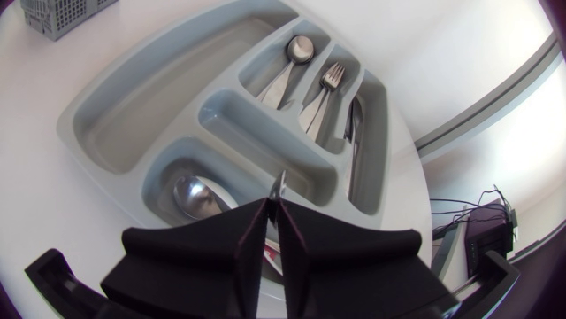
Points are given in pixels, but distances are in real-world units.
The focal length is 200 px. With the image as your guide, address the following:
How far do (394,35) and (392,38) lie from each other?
1.5 centimetres

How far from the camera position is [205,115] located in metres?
0.15

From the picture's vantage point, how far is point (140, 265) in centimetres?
3.5

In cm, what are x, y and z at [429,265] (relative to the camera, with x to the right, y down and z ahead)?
(31.0, 23.3, 26.3)

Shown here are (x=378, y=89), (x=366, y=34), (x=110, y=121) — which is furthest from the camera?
(x=366, y=34)

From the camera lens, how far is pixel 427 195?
1.174 feet

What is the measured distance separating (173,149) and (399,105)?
71.9 centimetres

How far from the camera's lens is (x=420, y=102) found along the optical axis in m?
0.55

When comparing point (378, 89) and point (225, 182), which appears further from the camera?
point (378, 89)

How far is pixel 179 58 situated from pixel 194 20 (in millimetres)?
47

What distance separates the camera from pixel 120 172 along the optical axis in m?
0.12

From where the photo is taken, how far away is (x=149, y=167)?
107 millimetres

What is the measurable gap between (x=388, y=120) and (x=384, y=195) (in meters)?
0.12

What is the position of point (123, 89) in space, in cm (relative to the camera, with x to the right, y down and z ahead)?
(-13.5, -5.4, 13.6)

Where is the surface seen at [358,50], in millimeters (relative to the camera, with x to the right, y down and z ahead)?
(262, -310, 537)

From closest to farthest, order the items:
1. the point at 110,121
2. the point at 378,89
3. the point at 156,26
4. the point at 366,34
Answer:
the point at 110,121
the point at 156,26
the point at 378,89
the point at 366,34

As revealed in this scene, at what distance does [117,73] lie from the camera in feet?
0.39

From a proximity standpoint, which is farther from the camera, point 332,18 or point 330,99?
point 332,18

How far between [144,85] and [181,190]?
113 mm

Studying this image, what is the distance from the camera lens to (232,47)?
24.4 cm

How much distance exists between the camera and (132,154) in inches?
5.20

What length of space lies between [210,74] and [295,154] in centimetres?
13.0

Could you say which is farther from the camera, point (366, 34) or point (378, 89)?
point (366, 34)
